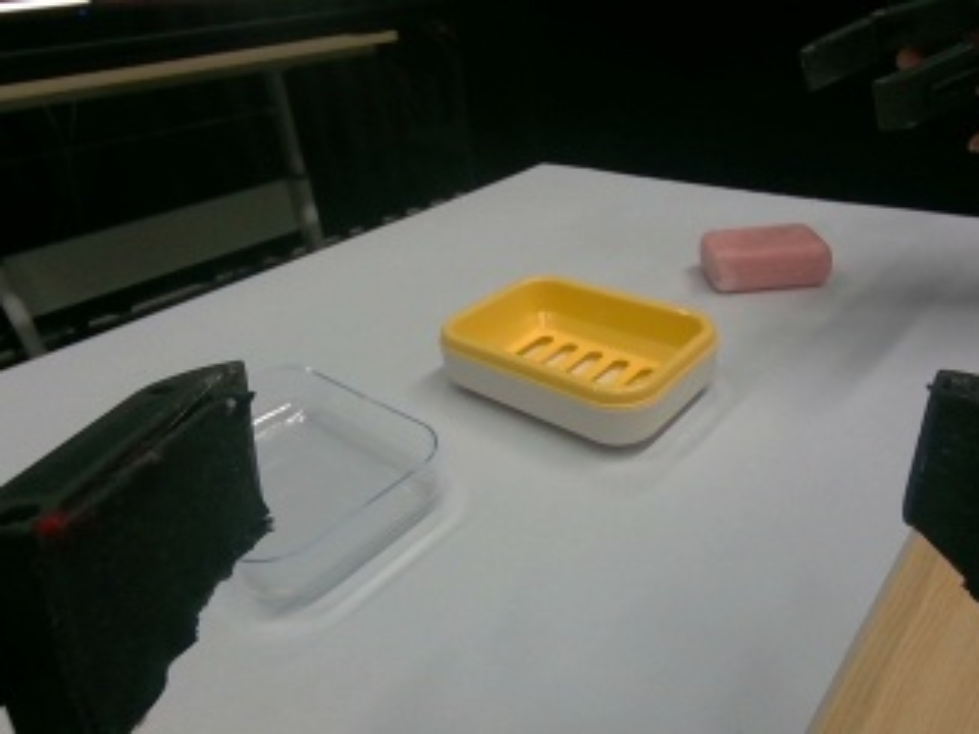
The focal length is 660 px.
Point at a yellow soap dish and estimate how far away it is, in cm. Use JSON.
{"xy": [588, 356], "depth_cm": 36.4}
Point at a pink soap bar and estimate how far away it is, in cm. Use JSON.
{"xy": [757, 258], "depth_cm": 42.7}
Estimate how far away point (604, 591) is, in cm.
24.2
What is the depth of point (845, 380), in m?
0.345
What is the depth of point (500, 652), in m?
0.223
